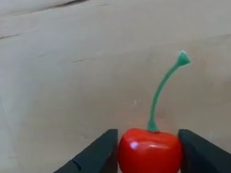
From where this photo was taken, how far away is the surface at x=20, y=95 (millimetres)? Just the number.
113
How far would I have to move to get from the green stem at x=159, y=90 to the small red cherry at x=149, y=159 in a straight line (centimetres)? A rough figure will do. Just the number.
3
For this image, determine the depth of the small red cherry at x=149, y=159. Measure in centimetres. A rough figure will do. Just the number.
9
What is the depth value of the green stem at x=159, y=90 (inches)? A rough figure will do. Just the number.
4
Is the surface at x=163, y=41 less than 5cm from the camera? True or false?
False.
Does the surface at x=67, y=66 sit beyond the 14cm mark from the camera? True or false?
False.
